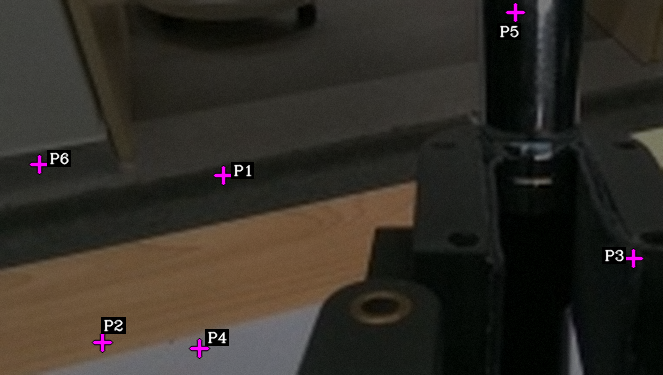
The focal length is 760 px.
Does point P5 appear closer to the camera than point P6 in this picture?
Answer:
Yes
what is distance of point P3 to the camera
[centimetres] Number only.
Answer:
7.0
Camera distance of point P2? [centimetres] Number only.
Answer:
39.3
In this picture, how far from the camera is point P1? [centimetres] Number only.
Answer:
148.2
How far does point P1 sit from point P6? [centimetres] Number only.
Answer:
35.6
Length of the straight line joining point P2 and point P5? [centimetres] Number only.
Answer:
35.2
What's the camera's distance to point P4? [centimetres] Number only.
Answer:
35.6
